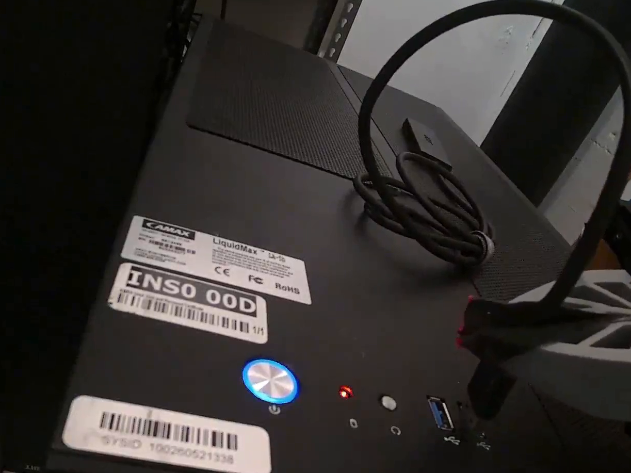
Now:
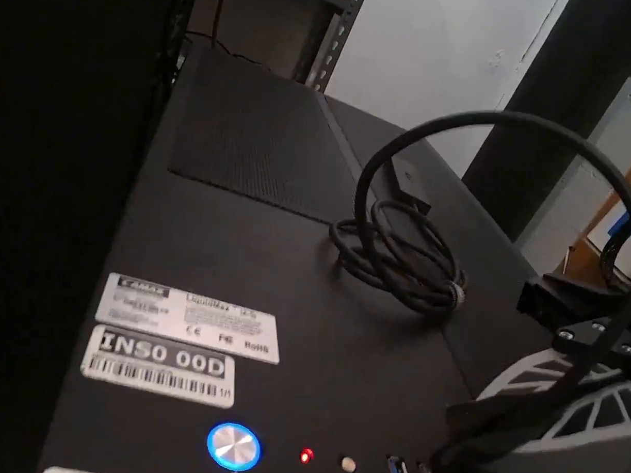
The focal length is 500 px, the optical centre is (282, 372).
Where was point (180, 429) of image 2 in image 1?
[213, 363]
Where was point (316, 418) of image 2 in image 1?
[352, 357]
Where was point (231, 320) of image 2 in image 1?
[260, 263]
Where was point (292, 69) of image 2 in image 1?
[302, 44]
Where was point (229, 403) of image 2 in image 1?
[263, 339]
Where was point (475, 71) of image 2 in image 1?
[486, 48]
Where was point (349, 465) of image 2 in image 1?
[389, 403]
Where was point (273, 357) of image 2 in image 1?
[304, 298]
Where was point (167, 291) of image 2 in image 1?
[193, 234]
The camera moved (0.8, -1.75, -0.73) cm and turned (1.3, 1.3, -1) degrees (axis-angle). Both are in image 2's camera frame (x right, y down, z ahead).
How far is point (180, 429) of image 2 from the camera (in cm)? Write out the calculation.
In image 1: (213, 363)
Lens distortion: small
Corrected for the turn = (213, 363) rotated by (-1.3, -1.3, 1) degrees = (201, 373)
Disparity in y = 373 - 429 = -56 px
Pixels from centre = 373 - 372 = 1 px
Depth = (focal length · move down - pixels from centre · move ahead) / disparity = (500 · (-1.75) - 1 · (-0.73)) / (-56) = (-875 - (-0.73)) / (-56) = -874.27 / (-56) = 15.6 cm
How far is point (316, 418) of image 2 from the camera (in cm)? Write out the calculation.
In image 1: (352, 357)
Lens distortion: small
Corrected for the turn = (352, 357) rotated by (-1.3, -1.3, 1) degrees = (341, 369)
Disparity in y = 369 - 418 = -49 px
Pixels from centre = 369 - 372 = -3 px
Depth = (focal length · move down - pixels from centre · move ahead) / disparity = (500 · (-1.75) - (-3) · (-0.73)) / (-49) = (-875 - 2.19) / (-49) = -877.19 / (-49) = 17.9 cm
